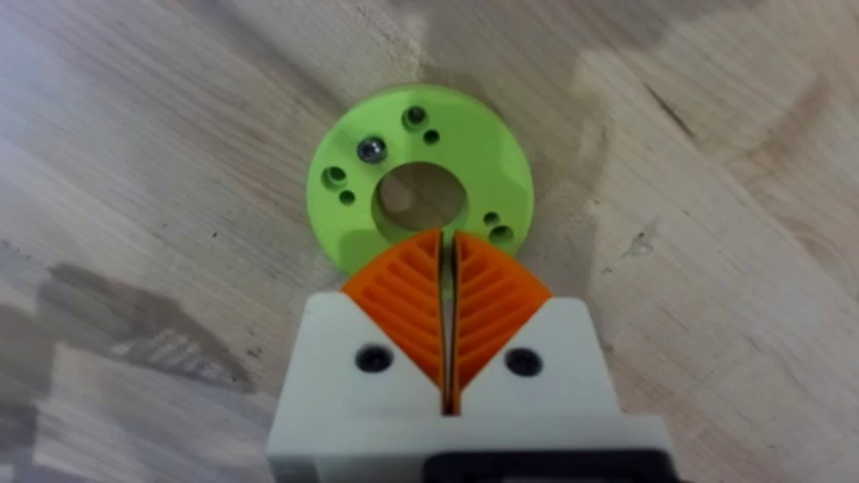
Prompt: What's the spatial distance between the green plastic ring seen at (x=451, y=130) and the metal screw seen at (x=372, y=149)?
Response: 0.026 metres

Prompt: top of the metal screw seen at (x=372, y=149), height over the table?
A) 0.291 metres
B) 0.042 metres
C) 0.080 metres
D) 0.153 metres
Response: B

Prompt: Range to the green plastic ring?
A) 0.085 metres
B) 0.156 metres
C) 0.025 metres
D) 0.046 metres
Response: B

